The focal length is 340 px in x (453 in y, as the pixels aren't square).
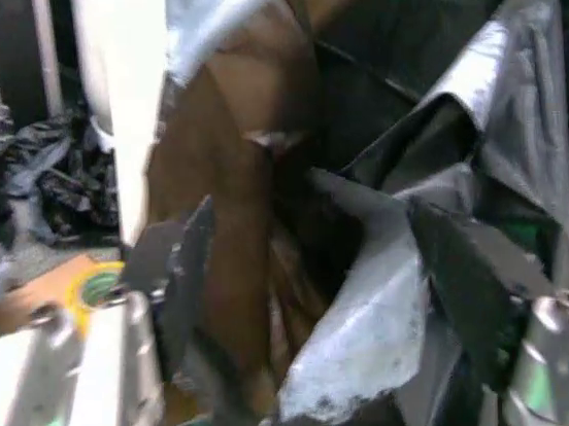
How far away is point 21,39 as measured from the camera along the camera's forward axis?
859 millimetres

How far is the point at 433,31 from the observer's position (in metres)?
0.29

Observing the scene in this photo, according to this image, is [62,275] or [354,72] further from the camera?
[62,275]

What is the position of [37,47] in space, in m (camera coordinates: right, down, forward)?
(-0.678, -0.340, 0.891)

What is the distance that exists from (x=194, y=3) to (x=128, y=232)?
2.185 ft

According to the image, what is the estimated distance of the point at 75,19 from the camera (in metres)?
0.94

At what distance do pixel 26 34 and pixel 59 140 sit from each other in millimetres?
218

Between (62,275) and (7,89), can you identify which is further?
(7,89)

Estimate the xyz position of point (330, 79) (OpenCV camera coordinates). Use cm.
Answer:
(4.5, -10.1, 33.9)

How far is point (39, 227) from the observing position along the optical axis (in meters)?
0.80

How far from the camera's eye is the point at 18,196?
892mm

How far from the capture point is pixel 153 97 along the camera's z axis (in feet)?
1.93

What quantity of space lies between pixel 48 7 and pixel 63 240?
48.8 centimetres

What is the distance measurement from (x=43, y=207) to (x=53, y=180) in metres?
0.06

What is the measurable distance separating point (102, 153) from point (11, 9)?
1.139 feet

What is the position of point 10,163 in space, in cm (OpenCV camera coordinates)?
(-74.4, -10.2, 88.1)

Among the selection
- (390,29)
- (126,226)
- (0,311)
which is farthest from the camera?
(126,226)

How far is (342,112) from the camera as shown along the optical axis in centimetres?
34.0

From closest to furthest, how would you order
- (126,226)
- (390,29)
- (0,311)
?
(390,29) < (0,311) < (126,226)

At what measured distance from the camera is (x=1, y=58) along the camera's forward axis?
33.26 inches

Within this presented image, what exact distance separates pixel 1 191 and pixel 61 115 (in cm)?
23.8

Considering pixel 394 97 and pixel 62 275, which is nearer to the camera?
pixel 394 97

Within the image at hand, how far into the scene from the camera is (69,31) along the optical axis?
979mm
